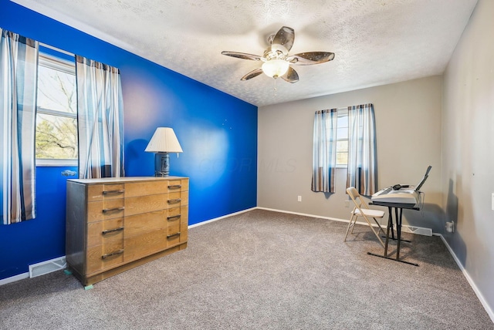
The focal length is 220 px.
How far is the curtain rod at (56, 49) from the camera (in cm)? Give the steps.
Opposite edges: (38, 43), (74, 55)
Actual span ≈ 37.1 cm
Apparent span = sqrt((74 - 38)^2 + (55 - 43)^2) = 38 px
Distance from the camera = focal length * actual span / apparent span = 220 * 37.1 / 38 = 214.8 cm
